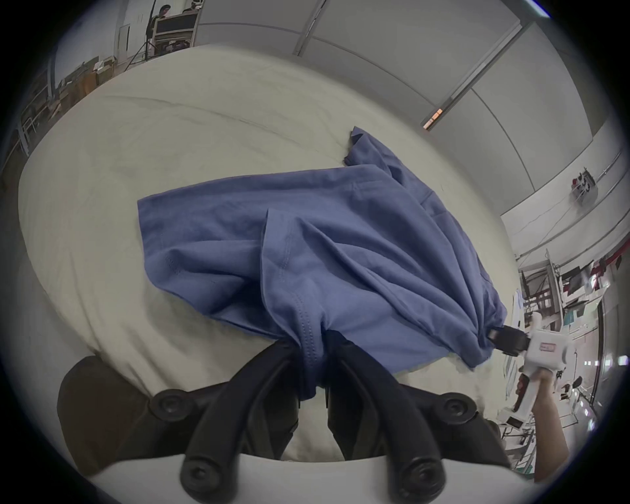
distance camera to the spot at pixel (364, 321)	14.3 cm
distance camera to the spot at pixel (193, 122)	18.0 cm
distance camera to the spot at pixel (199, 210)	14.2 cm
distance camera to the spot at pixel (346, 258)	15.5 cm
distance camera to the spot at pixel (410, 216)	19.8 cm
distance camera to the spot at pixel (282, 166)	20.5 cm
